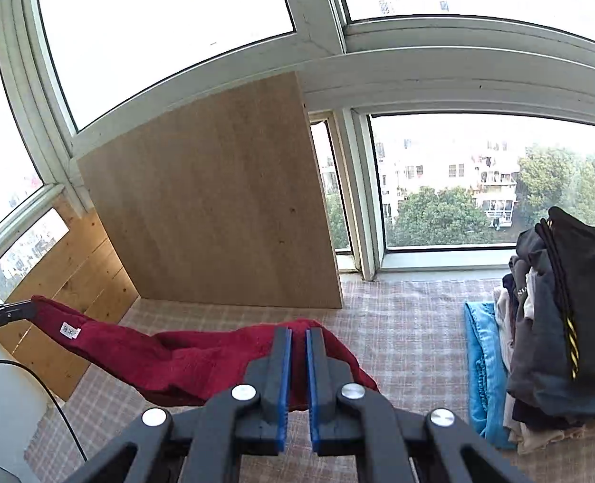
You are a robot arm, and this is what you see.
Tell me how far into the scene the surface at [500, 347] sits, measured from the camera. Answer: The camera is 340 mm from the surface at [500, 347].
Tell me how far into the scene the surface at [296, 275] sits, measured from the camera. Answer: The camera is 520 mm from the surface at [296, 275].
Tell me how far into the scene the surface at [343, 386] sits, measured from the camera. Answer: The camera is 80 mm from the surface at [343, 386].
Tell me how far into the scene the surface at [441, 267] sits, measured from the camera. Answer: The camera is 532 mm from the surface at [441, 267].
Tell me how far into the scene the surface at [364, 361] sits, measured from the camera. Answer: The camera is 431 mm from the surface at [364, 361].
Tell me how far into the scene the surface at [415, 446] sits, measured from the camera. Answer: The camera is 59 mm from the surface at [415, 446].
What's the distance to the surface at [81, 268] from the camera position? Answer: Estimated at 599 mm.
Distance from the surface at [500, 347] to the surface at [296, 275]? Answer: ~368 mm
